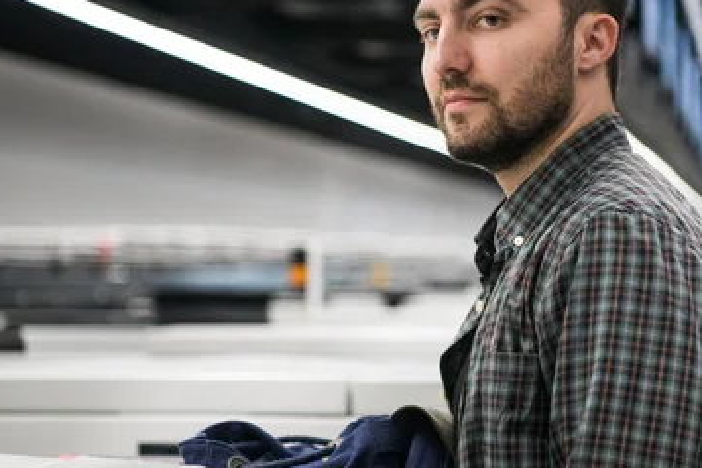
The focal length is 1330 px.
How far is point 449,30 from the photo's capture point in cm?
148

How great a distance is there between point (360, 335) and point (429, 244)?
37.6ft

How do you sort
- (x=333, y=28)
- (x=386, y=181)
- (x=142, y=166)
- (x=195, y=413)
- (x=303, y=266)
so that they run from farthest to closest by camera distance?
1. (x=386, y=181)
2. (x=142, y=166)
3. (x=333, y=28)
4. (x=303, y=266)
5. (x=195, y=413)

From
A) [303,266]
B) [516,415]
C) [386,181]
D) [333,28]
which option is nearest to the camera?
[516,415]

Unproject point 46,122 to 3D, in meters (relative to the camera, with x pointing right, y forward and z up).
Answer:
(-2.51, 11.14, 0.92)

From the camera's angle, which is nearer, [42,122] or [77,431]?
[77,431]

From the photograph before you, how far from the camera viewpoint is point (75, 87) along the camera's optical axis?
39.1 feet

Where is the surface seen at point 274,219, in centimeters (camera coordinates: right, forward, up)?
(-87, 1524, 17)

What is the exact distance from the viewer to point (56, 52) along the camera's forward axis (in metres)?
11.7

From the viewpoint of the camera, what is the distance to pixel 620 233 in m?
1.28

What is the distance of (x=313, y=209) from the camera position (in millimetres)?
16067

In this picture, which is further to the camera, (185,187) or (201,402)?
(185,187)

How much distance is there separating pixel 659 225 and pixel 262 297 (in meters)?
4.82

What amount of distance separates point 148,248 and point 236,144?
3.16 meters

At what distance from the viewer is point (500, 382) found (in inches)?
52.8

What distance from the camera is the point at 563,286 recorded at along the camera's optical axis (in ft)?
4.30

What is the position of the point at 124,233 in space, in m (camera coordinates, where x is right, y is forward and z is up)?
(-1.84, 11.00, 0.01)

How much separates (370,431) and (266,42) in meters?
8.84

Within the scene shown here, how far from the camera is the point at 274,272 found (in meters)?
12.6

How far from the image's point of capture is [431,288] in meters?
12.0

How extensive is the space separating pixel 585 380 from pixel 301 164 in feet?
49.0

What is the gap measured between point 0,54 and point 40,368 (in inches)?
339

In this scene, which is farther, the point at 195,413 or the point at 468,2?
the point at 195,413
